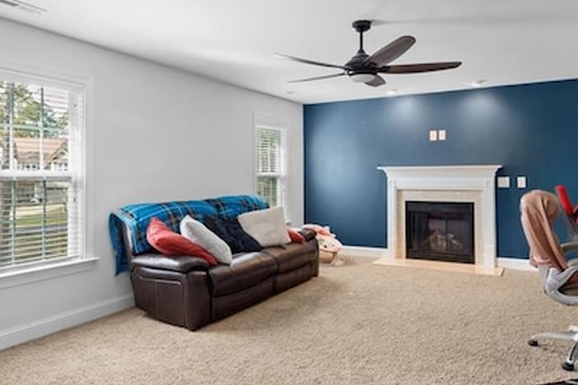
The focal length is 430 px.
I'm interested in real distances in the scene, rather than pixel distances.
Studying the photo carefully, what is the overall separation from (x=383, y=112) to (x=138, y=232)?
4.07 meters

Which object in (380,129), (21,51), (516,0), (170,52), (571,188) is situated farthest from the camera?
(380,129)

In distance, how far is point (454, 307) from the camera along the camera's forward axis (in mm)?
4051

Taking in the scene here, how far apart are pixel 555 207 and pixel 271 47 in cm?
269

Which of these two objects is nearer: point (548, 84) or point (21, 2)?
point (21, 2)

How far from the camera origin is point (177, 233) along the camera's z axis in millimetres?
4194

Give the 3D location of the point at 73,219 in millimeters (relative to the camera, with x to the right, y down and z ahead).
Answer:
(-1879, 230, 3949)

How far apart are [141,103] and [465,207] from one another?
4.39 metres

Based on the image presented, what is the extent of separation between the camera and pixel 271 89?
5960mm

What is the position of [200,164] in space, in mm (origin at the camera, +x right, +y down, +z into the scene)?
(-1035, -342, 5235)

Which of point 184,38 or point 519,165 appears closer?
point 184,38

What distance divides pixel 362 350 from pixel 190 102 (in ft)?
11.1

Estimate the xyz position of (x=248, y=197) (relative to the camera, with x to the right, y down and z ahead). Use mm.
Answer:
(-502, 59, 5598)

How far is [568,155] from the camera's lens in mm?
5238

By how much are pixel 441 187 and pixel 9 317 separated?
512 cm

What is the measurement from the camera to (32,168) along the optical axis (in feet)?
11.9

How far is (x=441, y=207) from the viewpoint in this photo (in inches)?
241

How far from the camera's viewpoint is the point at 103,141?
4099 millimetres

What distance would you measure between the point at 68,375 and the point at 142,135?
7.74 feet

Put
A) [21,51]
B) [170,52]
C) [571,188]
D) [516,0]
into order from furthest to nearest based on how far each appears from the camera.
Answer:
[571,188] → [170,52] → [21,51] → [516,0]

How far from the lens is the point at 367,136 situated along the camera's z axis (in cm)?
671

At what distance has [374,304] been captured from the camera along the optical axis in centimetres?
421

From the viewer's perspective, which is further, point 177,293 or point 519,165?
point 519,165
